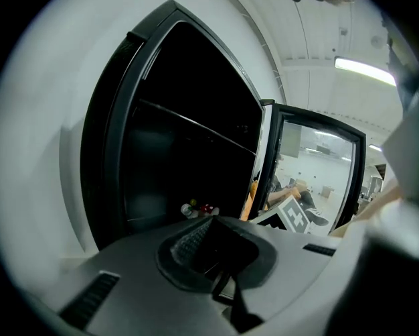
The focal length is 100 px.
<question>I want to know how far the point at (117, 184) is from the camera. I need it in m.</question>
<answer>About 0.071 m.</answer>
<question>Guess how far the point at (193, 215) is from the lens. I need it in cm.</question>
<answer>I'd estimate 34.8 cm.</answer>
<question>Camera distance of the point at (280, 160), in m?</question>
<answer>Maybe 0.283 m.</answer>
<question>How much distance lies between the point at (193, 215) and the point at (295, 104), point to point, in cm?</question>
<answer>Looks like 378.6 cm.</answer>
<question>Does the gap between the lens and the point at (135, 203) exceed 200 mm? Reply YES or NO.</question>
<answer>YES.</answer>
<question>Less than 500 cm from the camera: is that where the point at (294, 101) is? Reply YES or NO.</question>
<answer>YES.</answer>
